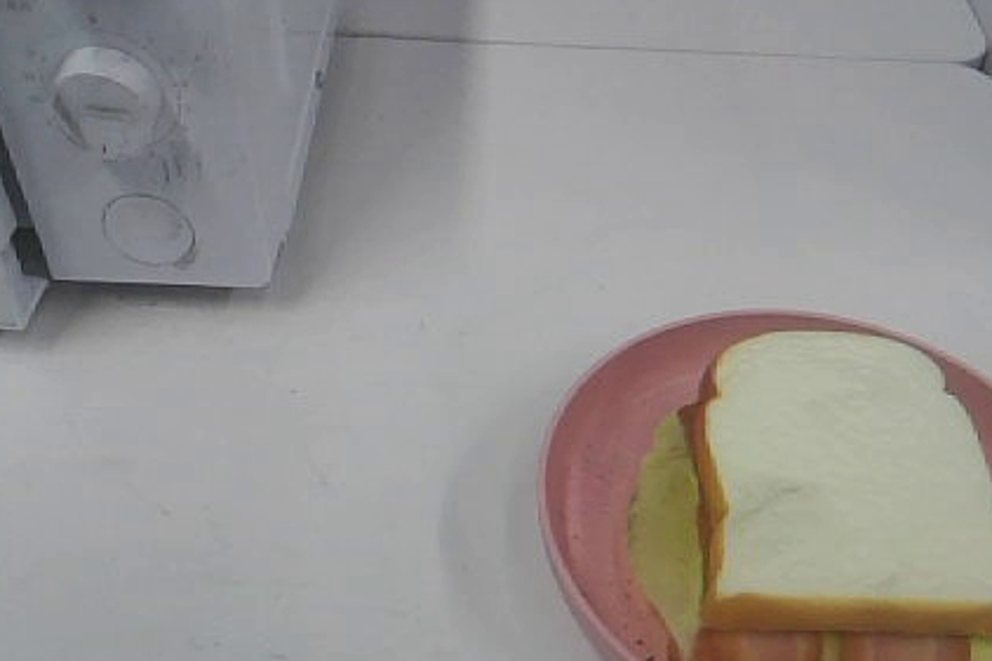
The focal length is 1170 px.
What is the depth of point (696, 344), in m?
0.493
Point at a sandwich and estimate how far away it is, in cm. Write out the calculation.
Position in the image: (835, 572)
Edge pixels: (657, 609), (991, 477)
Apparent size = √((991 - 657)² + (609 - 477)²) = 359 px
Real size ≈ 12.6 cm
Distance from the camera = focal length × real size / apparent size = 1170 × 12.6 / 359 = 41.1 cm
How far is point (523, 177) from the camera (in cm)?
61.0
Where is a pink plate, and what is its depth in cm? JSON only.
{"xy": [614, 408], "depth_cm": 47.4}
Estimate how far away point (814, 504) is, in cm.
40.1
